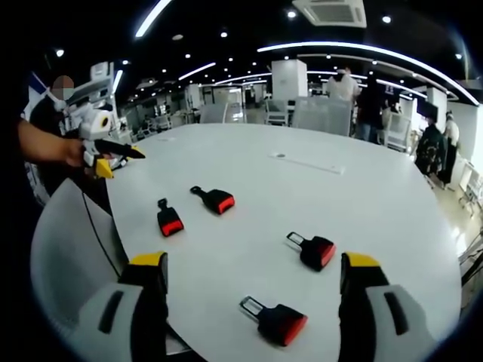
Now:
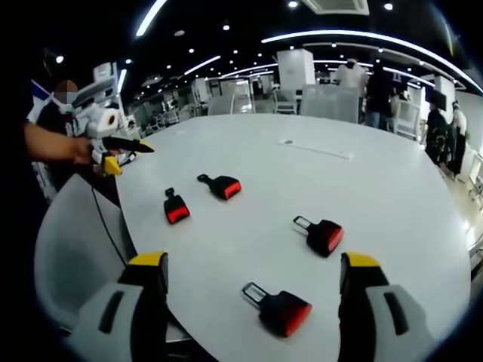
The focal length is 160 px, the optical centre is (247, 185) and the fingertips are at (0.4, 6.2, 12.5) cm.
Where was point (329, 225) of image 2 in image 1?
[322, 242]
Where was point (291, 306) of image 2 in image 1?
[288, 318]
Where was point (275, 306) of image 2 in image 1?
[273, 318]
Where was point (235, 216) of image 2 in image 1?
[230, 230]
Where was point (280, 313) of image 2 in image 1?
[278, 325]
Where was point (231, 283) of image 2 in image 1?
[228, 296]
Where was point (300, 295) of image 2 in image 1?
[295, 307]
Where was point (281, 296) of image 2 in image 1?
[278, 309]
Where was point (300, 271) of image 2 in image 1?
[295, 285]
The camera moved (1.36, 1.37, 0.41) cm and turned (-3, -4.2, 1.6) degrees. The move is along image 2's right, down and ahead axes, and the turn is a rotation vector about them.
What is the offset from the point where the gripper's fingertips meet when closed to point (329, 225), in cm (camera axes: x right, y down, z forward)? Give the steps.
In image 1: (322, 242)
Lens distortion: too large to triangulate
Depth: about 21.4 cm
Right of the camera: about 12.5 cm
Down from the camera: about 6.2 cm
From the fingertips = (right, down, depth) - fingertips = (12.5, 6.2, 21.4) - (0.4, 6.2, 12.5) = (12.1, 0.0, 8.9) cm
Between the fingers? no
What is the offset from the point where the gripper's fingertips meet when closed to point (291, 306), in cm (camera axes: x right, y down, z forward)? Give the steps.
In image 1: (288, 318)
Lens distortion: too large to triangulate
Depth: about 13.1 cm
Right of the camera: about 4.8 cm
Down from the camera: about 13.2 cm
From the fingertips = (right, down, depth) - fingertips = (4.8, 13.2, 13.1) - (0.4, 6.2, 12.5) = (4.4, 7.0, 0.6) cm
Between the fingers? no
